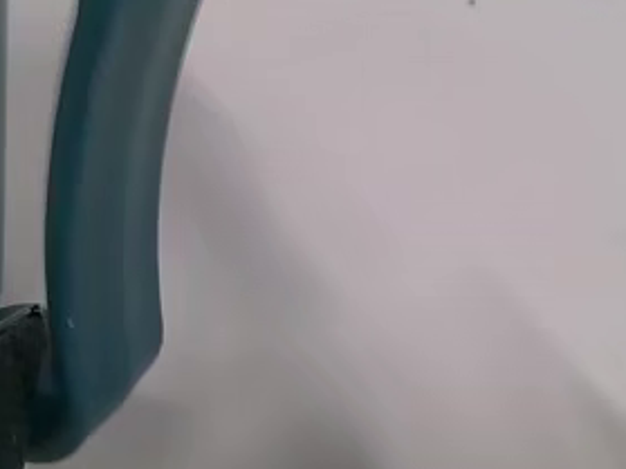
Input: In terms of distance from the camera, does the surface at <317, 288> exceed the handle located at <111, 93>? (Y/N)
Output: Y
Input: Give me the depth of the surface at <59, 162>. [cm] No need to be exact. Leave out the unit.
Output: 8
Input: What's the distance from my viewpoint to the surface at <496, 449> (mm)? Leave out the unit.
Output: 138
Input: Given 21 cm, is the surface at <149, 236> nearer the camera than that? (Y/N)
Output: Y
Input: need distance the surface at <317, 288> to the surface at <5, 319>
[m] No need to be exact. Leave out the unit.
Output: 0.09
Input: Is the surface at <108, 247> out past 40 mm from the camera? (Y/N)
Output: Y
